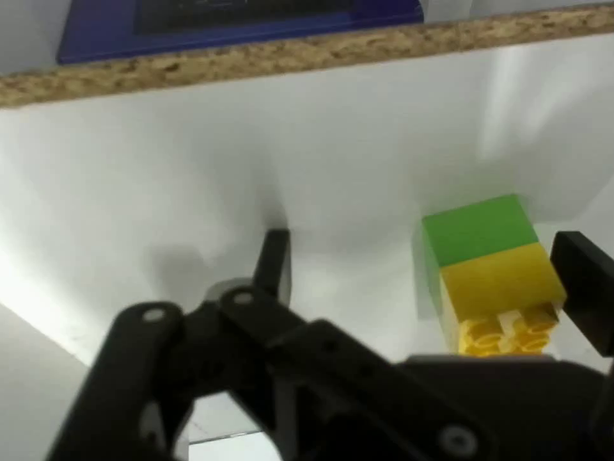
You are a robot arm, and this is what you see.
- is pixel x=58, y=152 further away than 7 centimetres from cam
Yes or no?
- Yes.
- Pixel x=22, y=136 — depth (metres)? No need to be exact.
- 0.12 metres.
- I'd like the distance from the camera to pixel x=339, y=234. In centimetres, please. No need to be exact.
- 15 centimetres.
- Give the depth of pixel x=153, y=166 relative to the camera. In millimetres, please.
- 125 millimetres.
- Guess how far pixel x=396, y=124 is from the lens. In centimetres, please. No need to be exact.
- 12 centimetres.
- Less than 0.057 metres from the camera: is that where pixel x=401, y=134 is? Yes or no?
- No.
